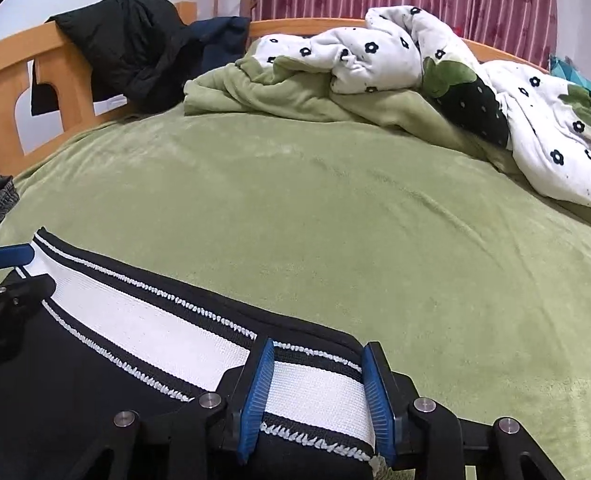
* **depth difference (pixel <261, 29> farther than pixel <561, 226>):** 47.1 centimetres.
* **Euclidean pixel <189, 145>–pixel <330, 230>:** 32.5 centimetres.
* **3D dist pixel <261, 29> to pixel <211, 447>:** 100.9 centimetres.
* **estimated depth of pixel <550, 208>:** 31.9 centimetres.
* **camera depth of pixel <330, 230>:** 24.8 centimetres.
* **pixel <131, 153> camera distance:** 46.3 centimetres.
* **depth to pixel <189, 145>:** 44.7 centimetres.
